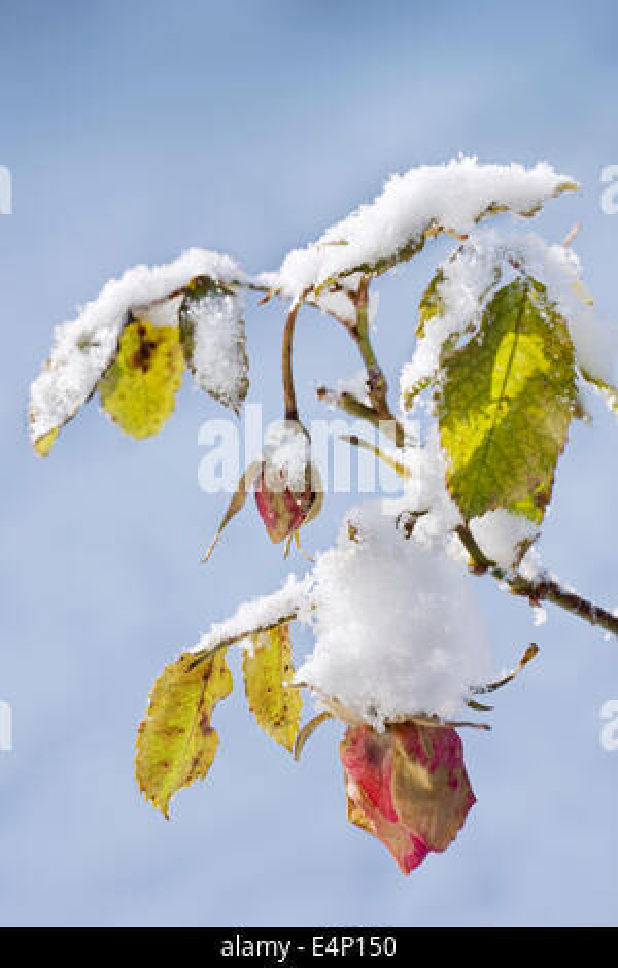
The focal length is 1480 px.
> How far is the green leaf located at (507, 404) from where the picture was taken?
about 0.264 m
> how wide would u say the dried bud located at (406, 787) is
about 0.029 m
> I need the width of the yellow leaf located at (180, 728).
about 0.017 m
